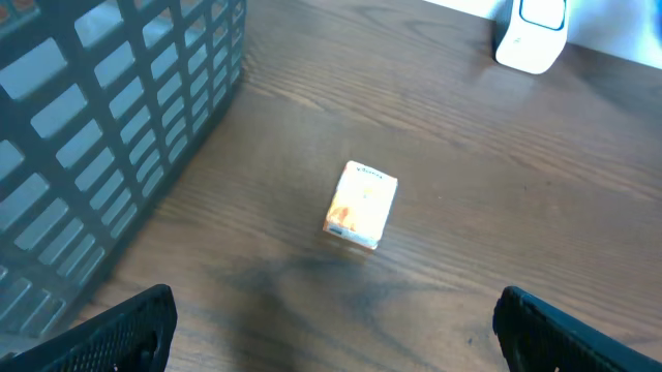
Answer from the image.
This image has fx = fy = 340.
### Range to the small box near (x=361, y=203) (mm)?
310 millimeters.

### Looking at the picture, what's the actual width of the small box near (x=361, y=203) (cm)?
5.3 centimeters.

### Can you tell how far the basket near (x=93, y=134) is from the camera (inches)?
6.7 inches.

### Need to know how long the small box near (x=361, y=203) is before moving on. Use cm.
7.6 centimeters.

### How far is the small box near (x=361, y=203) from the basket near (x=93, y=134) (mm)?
208 millimeters.

